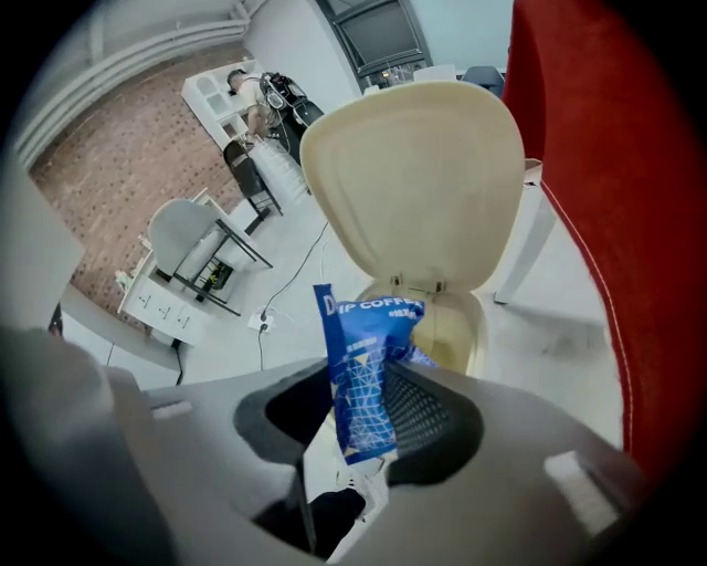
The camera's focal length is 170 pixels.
Operator: depth of the point at x=288, y=163 relative to the point at x=234, y=299, how much more
Tell me briefly.
Robot: Something like 0.319 m.
Operator: The point at x=349, y=290 or the point at x=262, y=218, which one's closer? Answer in a sentence.
Robot: The point at x=349, y=290 sits closer.
Operator: What distance is the point at x=296, y=299 from the camera at? Tell me briefly.
Robot: Depth: 0.903 m.
Operator: Tell me the distance between the point at x=349, y=290 and the point at x=296, y=299. Answer in a sentence.
Robot: That's roughly 0.330 m.
